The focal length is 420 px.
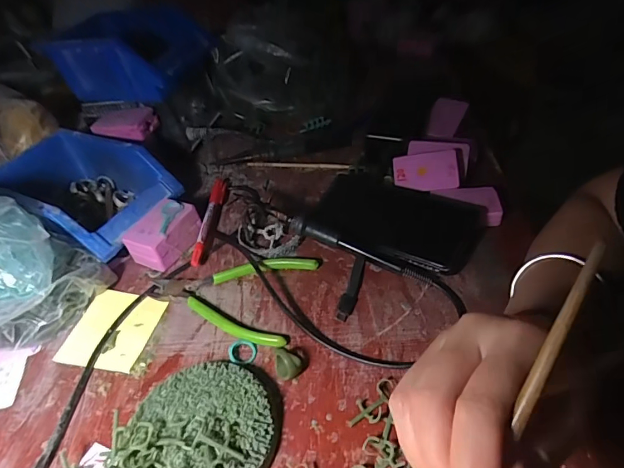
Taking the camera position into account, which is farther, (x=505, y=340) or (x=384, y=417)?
(x=384, y=417)

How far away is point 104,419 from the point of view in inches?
13.27

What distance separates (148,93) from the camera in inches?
20.75

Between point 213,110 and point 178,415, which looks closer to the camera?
point 178,415

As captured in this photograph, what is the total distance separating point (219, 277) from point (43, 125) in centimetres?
33.2

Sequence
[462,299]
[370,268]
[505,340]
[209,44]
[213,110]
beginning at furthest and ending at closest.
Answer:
[213,110] > [209,44] > [370,268] > [462,299] > [505,340]

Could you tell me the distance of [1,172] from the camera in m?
0.486

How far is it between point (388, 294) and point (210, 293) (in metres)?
0.171

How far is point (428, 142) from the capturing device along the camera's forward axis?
483 mm

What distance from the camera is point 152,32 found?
0.586 meters

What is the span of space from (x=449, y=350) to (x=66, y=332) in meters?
0.364

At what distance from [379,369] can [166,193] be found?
1.016 feet

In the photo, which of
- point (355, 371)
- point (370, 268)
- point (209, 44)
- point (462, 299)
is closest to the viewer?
point (355, 371)

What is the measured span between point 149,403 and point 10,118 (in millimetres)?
418

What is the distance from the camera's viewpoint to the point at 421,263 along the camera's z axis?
15.45 inches

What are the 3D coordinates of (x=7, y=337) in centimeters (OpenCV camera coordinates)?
(-25.8, 8.9, 37.6)

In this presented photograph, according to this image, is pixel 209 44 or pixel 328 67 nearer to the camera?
pixel 209 44

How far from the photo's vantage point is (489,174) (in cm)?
49.8

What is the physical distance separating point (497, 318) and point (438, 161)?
0.993ft

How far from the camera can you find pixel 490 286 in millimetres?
372

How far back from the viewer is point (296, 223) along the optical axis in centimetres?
41.6

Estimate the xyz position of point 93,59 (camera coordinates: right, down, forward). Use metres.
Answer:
(-0.257, -0.207, 0.518)

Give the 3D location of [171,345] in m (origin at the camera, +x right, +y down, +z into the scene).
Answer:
(-0.123, 0.098, 0.379)
